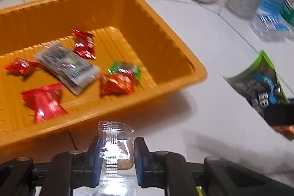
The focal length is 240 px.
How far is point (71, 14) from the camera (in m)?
0.351
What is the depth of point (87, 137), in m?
0.271
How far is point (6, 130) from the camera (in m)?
0.260
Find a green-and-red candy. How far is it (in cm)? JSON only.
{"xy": [122, 77], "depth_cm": 30.2}
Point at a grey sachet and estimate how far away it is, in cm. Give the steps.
Location: (67, 65)
Endpoints: (56, 77), (77, 55)
Span in the image = √((77 − 56)² + (77 − 55)²) = 30 px
True span ≈ 4.0 cm
Distance = focal length × true span ÷ span in the image = 240 × 4.0 ÷ 30 = 32.0 cm
